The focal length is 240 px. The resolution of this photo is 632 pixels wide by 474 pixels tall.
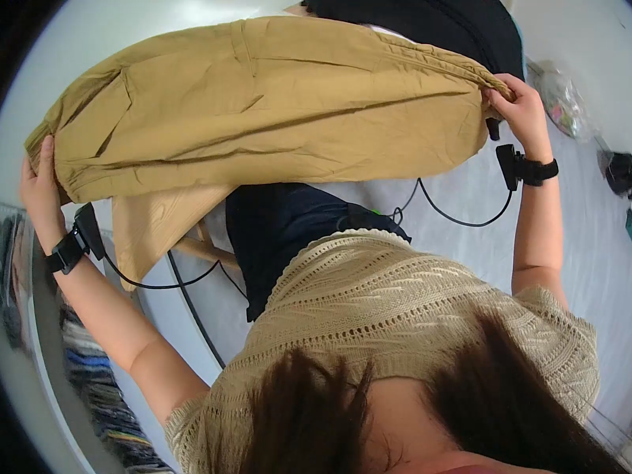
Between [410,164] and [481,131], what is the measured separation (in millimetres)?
129

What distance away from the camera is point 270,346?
21.0 centimetres

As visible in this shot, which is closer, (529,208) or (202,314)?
(529,208)

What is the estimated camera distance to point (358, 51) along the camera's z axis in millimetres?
178

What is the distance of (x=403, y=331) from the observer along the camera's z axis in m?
0.180

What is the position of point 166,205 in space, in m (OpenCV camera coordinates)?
(-0.322, -0.070, 0.445)

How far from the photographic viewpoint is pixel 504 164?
27.0 centimetres

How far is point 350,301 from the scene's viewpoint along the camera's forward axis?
0.726 feet

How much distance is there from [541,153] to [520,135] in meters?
0.037

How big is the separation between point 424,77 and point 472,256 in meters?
0.954

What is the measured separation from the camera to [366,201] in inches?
41.67

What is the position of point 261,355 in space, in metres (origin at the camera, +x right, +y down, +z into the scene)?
(-0.054, 0.110, 0.206)

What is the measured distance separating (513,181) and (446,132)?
13.0 centimetres

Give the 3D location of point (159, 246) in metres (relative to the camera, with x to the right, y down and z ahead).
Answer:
(-0.329, 0.016, 0.430)

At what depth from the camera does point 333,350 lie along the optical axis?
0.189m

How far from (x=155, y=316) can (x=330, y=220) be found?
4.511 feet

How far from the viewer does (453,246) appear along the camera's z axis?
940 millimetres

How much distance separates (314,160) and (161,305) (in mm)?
1344

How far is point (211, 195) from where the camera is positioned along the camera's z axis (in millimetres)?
412
